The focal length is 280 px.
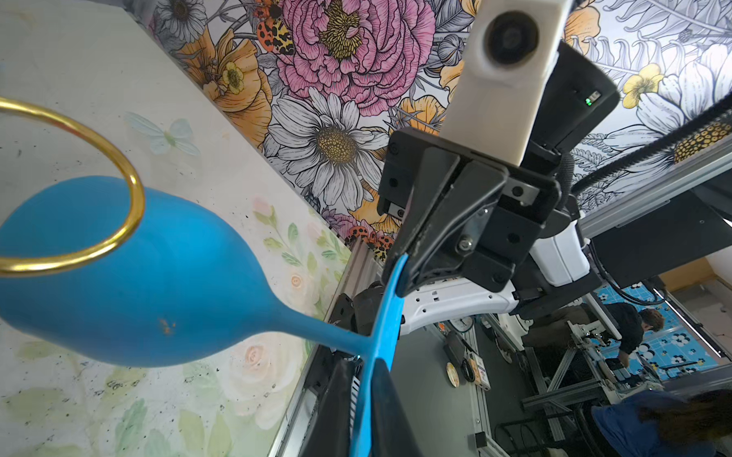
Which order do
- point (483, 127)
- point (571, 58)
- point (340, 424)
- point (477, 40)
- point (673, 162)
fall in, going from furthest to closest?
point (673, 162), point (571, 58), point (483, 127), point (477, 40), point (340, 424)

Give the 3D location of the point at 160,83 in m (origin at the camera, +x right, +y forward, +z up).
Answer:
(-0.405, 0.531, 0.268)

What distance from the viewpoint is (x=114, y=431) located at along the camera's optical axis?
0.27 meters

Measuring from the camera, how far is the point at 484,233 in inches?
6.75

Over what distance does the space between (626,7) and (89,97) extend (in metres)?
0.89

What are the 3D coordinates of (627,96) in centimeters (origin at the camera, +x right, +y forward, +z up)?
(49.9, 52.6, 23.6)

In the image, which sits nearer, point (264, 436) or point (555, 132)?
point (555, 132)

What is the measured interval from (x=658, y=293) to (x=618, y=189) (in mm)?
298

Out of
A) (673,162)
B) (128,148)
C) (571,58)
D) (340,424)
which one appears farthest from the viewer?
(673,162)

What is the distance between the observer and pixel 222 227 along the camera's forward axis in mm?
128

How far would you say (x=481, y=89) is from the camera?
0.14 m

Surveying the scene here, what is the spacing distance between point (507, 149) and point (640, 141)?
62.6 centimetres

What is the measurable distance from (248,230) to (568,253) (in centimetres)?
49.9

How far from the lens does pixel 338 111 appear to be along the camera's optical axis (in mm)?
647

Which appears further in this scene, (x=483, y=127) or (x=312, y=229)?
(x=312, y=229)

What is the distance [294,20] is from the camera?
57.7 cm

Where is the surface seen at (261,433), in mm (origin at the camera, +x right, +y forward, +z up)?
(-135, 361, -245)

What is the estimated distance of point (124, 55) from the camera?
0.50 m

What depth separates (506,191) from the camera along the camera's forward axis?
162 millimetres

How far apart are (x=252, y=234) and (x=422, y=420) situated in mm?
503

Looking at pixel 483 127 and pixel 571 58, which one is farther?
pixel 571 58

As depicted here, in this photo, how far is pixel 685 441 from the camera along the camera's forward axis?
1758 millimetres

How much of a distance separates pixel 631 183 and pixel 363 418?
0.78 meters
